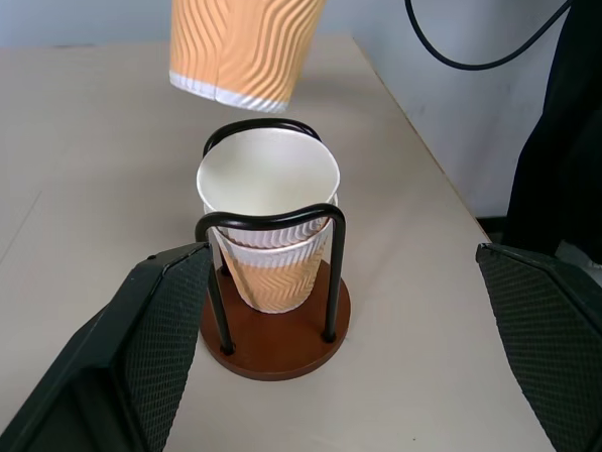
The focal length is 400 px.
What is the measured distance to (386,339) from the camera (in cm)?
26.2

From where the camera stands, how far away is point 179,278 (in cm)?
8.2

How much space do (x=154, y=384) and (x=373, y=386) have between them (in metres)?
0.198

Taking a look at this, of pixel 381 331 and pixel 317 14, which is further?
pixel 381 331

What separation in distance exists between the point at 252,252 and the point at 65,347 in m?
0.130

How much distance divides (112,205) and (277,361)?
0.216 meters

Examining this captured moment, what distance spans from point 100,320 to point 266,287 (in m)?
0.162

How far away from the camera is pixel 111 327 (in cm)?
6.3

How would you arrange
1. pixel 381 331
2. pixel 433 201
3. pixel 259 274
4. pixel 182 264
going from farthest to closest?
pixel 433 201 → pixel 381 331 → pixel 259 274 → pixel 182 264

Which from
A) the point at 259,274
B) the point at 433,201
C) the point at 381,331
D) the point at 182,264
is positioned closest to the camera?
the point at 182,264

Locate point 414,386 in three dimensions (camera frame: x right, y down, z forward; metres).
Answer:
(0.070, 0.099, 0.241)

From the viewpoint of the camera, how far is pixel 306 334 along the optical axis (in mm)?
249

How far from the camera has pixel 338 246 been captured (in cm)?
19.3

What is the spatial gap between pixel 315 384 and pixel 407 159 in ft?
0.828

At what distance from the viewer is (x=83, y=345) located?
6.1 cm

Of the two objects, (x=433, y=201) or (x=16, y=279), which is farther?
(x=433, y=201)

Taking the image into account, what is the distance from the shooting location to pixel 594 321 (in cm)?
6.4

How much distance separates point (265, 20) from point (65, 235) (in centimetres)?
26.3

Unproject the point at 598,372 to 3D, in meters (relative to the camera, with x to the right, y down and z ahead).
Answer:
(0.048, 0.024, 0.063)

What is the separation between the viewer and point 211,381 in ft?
0.785

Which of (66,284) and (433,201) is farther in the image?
(433,201)

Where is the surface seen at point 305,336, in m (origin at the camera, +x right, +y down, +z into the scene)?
(0.003, 0.069, 0.247)

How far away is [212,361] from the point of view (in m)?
0.247
